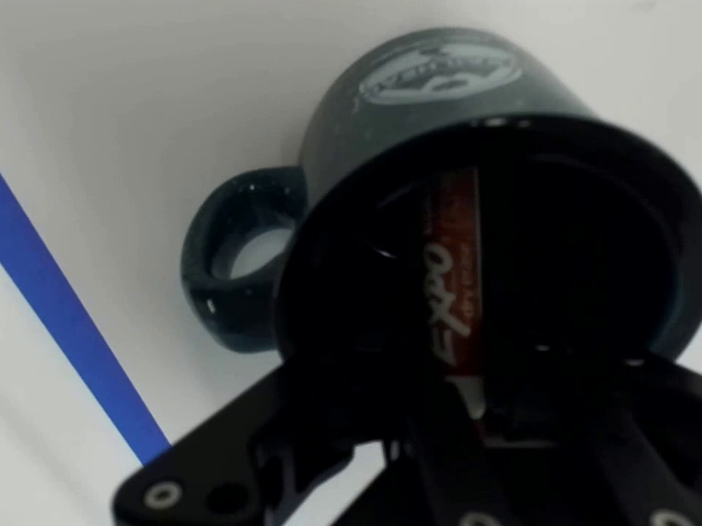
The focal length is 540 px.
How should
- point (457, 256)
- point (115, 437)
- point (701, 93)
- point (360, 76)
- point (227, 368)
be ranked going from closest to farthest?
point (457, 256) < point (360, 76) < point (701, 93) < point (227, 368) < point (115, 437)

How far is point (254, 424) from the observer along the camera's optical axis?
0.321ft

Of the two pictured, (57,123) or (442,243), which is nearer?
(442,243)

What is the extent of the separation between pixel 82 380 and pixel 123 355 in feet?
0.11

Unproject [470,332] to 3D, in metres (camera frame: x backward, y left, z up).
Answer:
(-0.138, -0.030, -0.018)

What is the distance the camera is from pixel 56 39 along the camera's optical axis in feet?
0.57

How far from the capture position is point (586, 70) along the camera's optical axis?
181 millimetres

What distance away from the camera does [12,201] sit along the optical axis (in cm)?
21.1

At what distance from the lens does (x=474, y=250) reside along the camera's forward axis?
0.14m

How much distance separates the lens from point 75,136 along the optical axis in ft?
0.64

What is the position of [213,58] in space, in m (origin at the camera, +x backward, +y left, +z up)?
(-0.178, 0.046, 0.068)

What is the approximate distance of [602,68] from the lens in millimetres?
180

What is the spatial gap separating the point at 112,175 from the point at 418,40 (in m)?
0.12

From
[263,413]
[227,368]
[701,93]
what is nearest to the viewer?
[263,413]

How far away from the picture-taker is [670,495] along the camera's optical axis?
7.5 cm

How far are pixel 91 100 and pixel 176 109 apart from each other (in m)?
0.03

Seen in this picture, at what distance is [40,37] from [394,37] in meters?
0.12

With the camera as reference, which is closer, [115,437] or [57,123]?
[57,123]

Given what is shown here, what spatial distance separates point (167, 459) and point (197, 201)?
0.450ft

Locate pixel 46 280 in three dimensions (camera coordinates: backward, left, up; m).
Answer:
(-0.235, 0.134, -0.008)

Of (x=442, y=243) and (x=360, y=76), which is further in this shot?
(x=360, y=76)

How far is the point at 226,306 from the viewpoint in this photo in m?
0.15

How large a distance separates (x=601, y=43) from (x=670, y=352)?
10.2 cm
